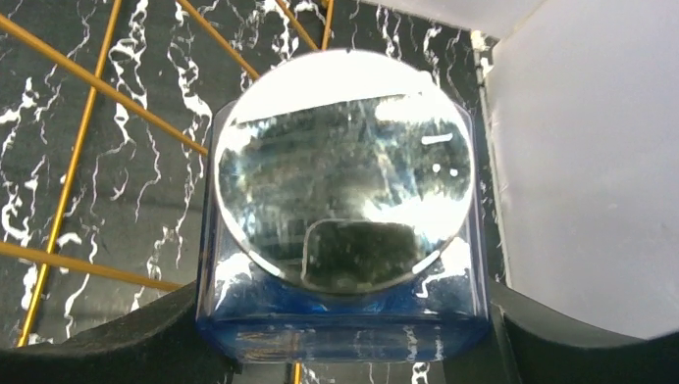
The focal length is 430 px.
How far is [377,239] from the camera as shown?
0.076 metres

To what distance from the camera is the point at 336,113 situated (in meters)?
0.082

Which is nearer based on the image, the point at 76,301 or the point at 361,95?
the point at 361,95

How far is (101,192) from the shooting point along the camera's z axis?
33.5cm

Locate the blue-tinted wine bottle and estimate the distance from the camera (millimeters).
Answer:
[345, 188], 78 millimeters

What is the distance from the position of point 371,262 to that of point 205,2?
1.409 feet

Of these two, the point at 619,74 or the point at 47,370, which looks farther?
the point at 619,74

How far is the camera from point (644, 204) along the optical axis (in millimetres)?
342

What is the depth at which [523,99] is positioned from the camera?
19.87 inches

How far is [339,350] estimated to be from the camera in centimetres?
9.9

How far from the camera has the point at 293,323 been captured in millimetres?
85

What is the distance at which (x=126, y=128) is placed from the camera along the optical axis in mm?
359

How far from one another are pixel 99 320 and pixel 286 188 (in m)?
0.293

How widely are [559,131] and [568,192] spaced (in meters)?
0.068

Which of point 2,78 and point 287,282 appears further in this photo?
point 2,78

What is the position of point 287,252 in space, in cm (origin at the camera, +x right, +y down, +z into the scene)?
(-0.9, 1.1, 7.7)

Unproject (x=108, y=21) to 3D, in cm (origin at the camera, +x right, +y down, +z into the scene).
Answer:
(-20.7, -15.3, 38.7)

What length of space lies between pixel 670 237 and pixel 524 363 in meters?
0.337
